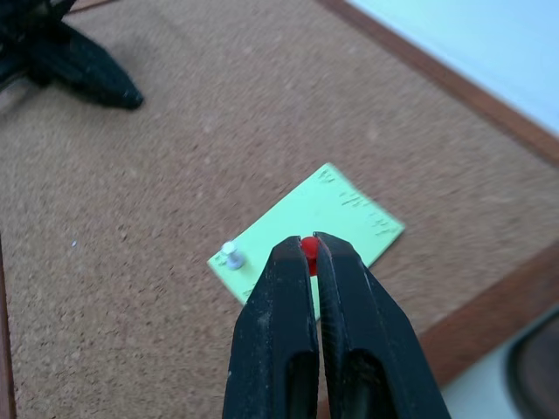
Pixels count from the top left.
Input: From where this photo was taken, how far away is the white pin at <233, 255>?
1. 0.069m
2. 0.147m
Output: 2
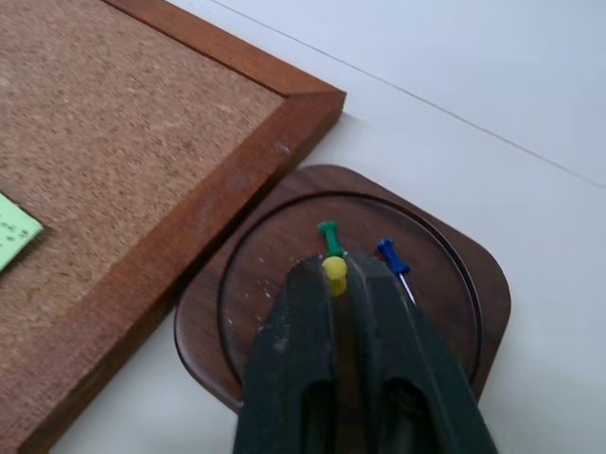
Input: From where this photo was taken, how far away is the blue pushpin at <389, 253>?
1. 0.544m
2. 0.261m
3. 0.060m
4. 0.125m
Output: 4
